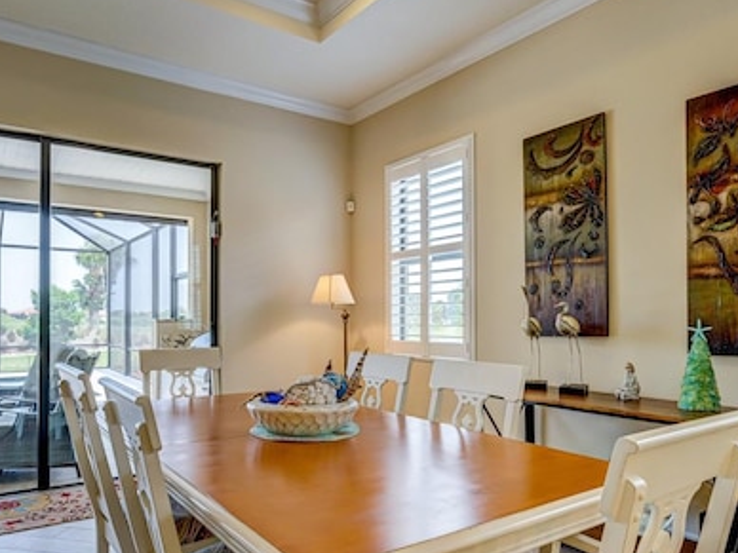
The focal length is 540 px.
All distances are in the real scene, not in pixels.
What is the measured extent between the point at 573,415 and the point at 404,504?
7.17ft

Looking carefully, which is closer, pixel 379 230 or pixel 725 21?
pixel 725 21

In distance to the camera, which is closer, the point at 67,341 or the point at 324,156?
the point at 67,341

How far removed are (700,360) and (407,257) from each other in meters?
2.21

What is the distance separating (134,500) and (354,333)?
3.32 meters

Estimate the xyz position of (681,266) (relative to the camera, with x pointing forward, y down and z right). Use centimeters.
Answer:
(264, -3, 145)

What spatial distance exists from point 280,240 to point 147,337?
1.26 meters

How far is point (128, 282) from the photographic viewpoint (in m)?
3.82

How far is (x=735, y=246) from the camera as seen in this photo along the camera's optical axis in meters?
2.44

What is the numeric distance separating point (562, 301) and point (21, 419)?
3.42 metres

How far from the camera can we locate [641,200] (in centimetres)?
281

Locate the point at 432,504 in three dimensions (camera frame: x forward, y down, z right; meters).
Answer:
(1.11, 0.48, 0.13)

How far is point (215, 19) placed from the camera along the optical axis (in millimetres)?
3239

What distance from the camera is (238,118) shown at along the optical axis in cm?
415

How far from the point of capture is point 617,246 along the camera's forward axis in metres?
2.89

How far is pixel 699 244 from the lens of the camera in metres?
2.56

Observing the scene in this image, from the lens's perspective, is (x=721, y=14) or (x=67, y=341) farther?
(x=67, y=341)

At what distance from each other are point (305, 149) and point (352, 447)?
10.9 ft

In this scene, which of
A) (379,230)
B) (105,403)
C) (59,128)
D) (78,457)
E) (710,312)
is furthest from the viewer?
(379,230)

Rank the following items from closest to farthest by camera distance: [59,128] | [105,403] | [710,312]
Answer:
[105,403] < [710,312] < [59,128]

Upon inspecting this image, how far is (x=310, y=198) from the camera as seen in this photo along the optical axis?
4524 millimetres

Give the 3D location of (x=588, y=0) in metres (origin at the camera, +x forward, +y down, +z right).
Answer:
(3.08, -1.44, 1.15)

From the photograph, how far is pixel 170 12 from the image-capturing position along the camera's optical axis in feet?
10.3
